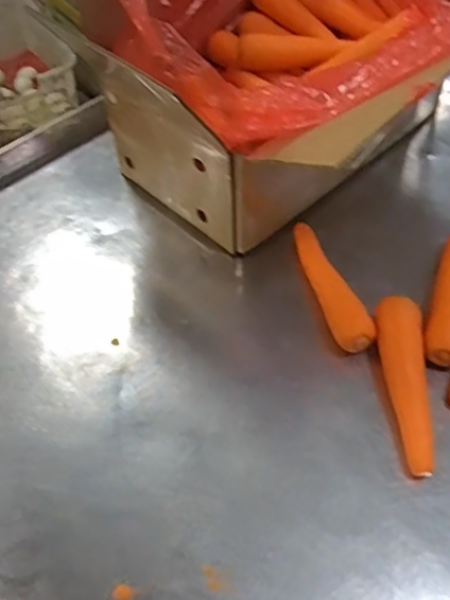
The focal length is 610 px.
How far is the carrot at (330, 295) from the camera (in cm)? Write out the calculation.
Opposite edges: (299, 222), (363, 350)
True size ≈ 16.3 cm
Apparent size = √((363 − 299)² + (350 − 222)²) = 143 px
Distance = focal length × true size / apparent size = 610 × 16.3 / 143 = 69.5 cm
